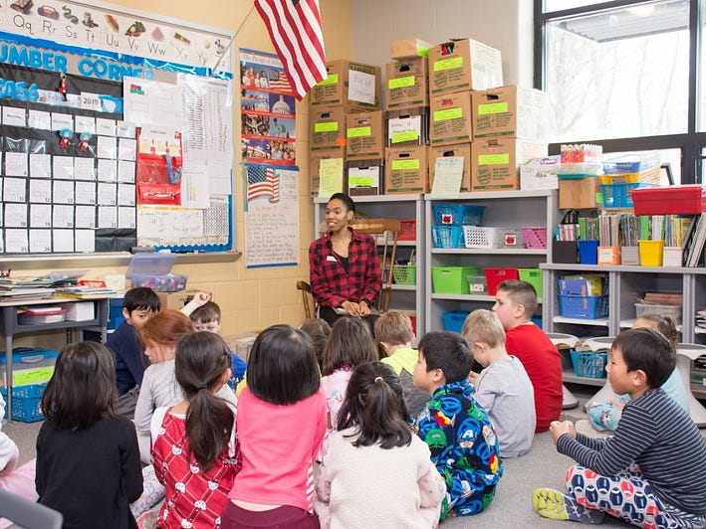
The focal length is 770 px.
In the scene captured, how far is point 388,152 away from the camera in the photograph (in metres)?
5.98

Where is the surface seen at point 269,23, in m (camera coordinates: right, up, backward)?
(-0.54, 1.55, -4.96)

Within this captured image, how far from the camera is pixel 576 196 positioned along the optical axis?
201 inches

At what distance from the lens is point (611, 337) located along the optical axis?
4824 millimetres

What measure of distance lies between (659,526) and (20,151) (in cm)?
393

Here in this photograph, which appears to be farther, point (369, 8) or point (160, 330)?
point (369, 8)

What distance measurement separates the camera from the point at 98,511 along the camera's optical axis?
2.15 metres

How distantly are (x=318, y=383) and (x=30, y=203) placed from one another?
3108 mm

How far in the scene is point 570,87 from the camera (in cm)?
592

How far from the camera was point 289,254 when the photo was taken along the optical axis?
247 inches

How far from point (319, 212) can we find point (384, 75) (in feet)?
4.51

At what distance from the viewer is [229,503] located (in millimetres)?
2182

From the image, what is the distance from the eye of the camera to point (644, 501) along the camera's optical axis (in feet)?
8.89

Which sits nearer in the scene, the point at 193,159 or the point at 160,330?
the point at 160,330

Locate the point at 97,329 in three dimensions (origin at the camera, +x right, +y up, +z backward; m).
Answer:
(-1.55, -0.40, -4.68)

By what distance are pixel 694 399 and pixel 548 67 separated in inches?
113

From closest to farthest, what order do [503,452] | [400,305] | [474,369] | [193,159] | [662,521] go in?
[662,521] → [503,452] → [474,369] → [193,159] → [400,305]

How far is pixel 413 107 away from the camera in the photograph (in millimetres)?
5869

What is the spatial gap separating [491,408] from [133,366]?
1694 millimetres

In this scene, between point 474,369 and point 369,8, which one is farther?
point 369,8

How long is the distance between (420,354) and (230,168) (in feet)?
10.9

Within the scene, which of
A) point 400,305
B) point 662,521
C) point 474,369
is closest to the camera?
point 662,521

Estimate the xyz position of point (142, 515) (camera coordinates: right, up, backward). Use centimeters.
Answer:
(-76, -91, -279)
